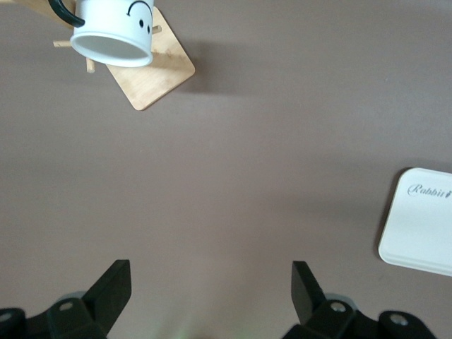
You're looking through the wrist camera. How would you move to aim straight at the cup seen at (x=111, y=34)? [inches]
4.7 to the left / 8.0 up

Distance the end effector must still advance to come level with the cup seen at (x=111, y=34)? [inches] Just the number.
6.2

